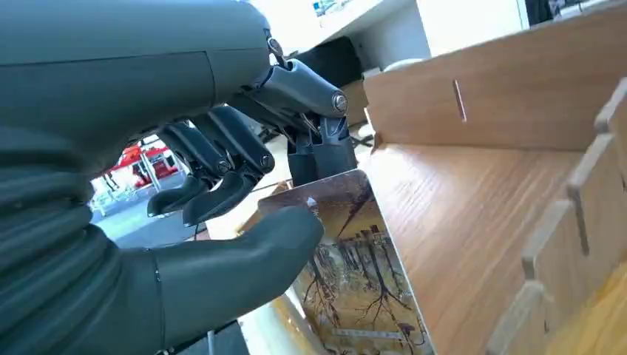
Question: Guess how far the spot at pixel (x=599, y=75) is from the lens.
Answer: That's 6.0 inches.

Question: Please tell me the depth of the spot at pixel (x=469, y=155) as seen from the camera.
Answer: Depth: 9.2 inches.

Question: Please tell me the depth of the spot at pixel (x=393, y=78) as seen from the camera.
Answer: Its depth is about 10.4 inches.

